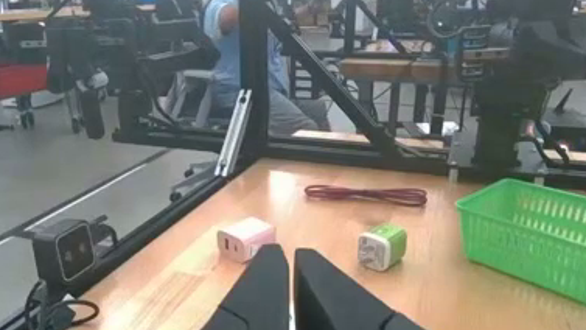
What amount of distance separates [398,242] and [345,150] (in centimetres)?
32.8

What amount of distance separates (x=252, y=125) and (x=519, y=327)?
0.510m

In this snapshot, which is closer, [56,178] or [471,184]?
[471,184]

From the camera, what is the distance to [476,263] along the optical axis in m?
0.494

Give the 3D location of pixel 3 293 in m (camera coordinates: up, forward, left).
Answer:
(-0.508, 1.896, 1.150)

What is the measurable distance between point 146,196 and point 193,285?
8.578ft

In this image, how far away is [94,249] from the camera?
1.487 ft

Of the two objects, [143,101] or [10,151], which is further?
[10,151]

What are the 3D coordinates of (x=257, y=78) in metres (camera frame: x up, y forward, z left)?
(0.133, 0.789, 0.057)

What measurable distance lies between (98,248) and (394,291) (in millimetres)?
277

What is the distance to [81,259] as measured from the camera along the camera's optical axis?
1.423 feet

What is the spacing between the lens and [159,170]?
341.0 cm

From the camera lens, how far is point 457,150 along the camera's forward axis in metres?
0.758

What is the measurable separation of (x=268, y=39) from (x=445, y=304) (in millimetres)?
497

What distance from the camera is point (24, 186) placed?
9.840ft

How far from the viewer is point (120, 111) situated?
879mm

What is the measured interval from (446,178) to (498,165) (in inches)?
2.68

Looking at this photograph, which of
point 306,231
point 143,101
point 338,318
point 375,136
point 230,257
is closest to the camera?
point 338,318

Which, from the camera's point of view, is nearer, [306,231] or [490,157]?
[306,231]

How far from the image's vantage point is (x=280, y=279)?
8.6 cm

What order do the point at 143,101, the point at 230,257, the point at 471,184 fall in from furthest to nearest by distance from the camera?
the point at 143,101, the point at 471,184, the point at 230,257

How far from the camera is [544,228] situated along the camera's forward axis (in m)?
0.528

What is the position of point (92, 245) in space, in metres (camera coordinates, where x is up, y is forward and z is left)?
(-0.074, 0.449, 0.185)
